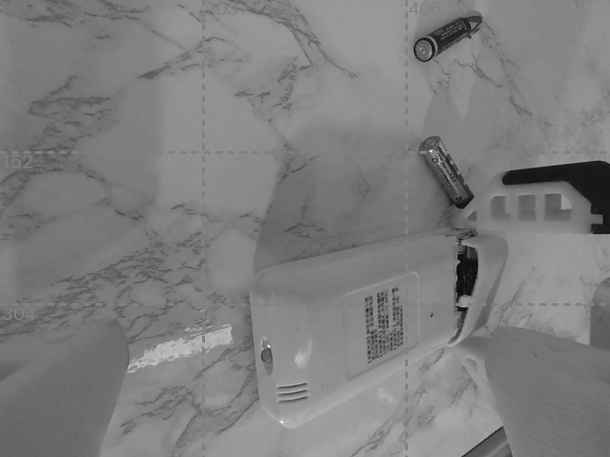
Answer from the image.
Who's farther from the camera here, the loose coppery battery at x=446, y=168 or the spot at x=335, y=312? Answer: The loose coppery battery at x=446, y=168.
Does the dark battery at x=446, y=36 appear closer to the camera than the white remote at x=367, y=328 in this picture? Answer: No.
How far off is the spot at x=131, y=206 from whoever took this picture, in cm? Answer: About 10.3 centimeters.
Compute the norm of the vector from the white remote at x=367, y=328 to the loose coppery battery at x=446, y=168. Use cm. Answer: About 8.4 centimeters.
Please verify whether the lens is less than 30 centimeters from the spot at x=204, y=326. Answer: Yes.
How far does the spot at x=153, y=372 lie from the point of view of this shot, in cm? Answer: About 11.1 centimeters.
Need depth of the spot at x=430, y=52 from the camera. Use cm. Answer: About 16.0 centimeters.
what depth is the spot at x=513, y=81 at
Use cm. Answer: About 21.4 centimeters.
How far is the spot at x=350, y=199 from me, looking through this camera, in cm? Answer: About 15.0 centimeters.
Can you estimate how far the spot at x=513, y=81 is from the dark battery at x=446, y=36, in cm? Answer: About 8.0 centimeters.
